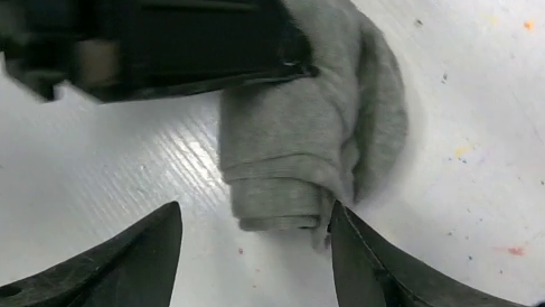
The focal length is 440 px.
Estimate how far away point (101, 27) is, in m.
0.092
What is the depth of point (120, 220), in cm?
21.1
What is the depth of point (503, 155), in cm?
18.1
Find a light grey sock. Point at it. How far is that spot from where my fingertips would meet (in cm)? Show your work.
Where the fingertips would meet: pixel (254, 216), depth ≈ 14.9 cm
Light grey sock: pixel (307, 143), depth ≈ 15.2 cm
Ahead = object depth - fingertip depth = 15.2 - 14.9 = 0.3 cm
Right of the fingertips ≈ 1.8 cm
Down from the fingertips ≈ -2.4 cm
Distance = sqrt(ahead^2 + right^2 + down^2) = sqrt(0.3^2 + 1.8^2 + (-2.4)^2) = 3.0 cm
